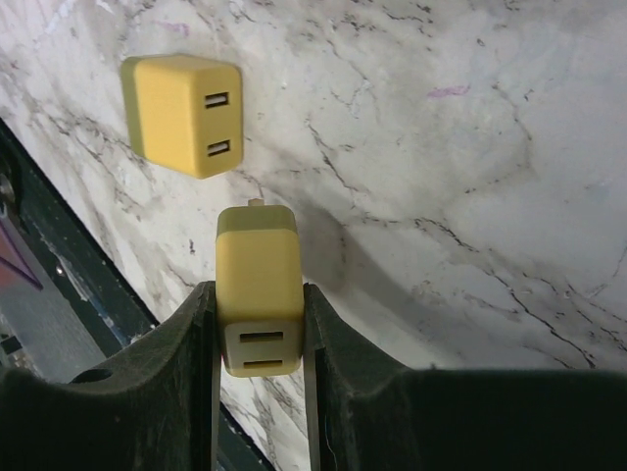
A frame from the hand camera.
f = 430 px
Estimate the true distance between the spot at column 301, row 217 and the spot at column 431, row 441. (Unit: cm) Digits only. Answer: 13.7
Estimate the true distance between the spot at column 573, row 222 and the spot at column 598, row 327. (Unit: cm) Digits only. Answer: 2.8
Estimate the true distance between the spot at column 497, row 413 and the spot at column 39, row 189. (Unit: cm) Digits only. Answer: 42.6
Okay, the spot at column 39, row 189 versus the spot at column 497, row 413: which one's closer to the camera? Answer: spot at column 497, row 413
Estimate the depth separation of the spot at column 163, row 241 relative to the spot at column 573, row 222. (Unit: cm) Digits only. Answer: 13.6
